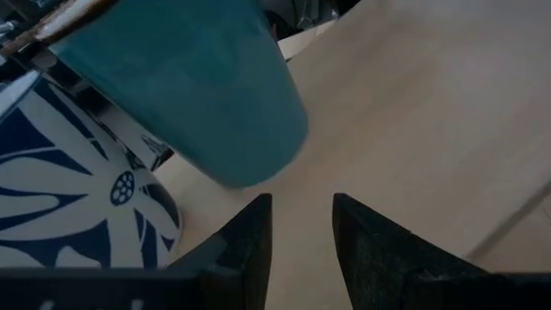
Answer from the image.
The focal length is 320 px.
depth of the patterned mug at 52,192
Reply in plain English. The distance between the lens and the patterned mug at 52,192 is 126 millimeters.
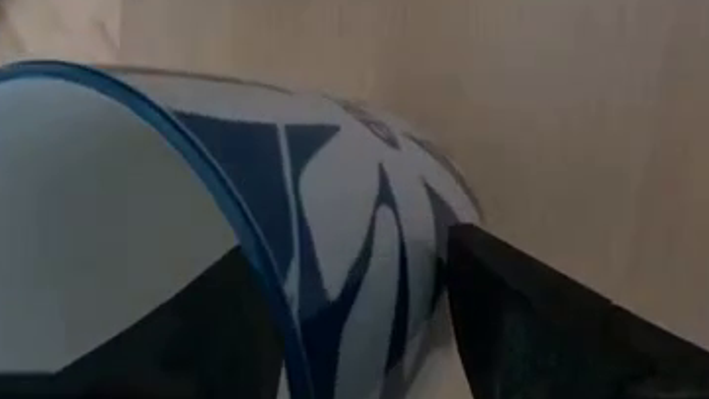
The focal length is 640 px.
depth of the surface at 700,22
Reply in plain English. The distance between the lens and the surface at 700,22 is 260 millimeters.
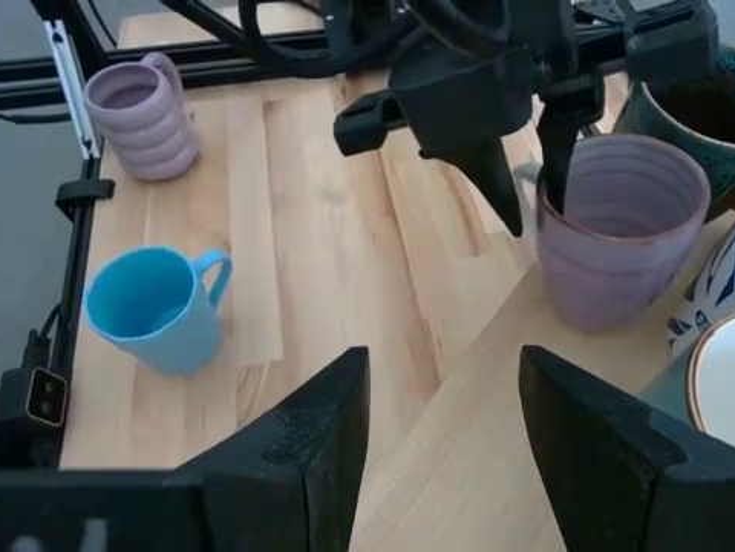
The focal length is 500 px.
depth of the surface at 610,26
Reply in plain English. The distance between the lens and the surface at 610,26 is 224 millimeters.
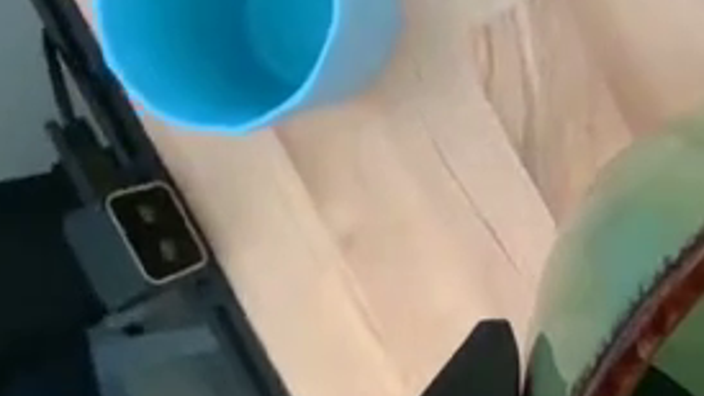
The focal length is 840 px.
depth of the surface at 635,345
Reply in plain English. The distance between the lens and the surface at 635,345 is 69 millimeters.
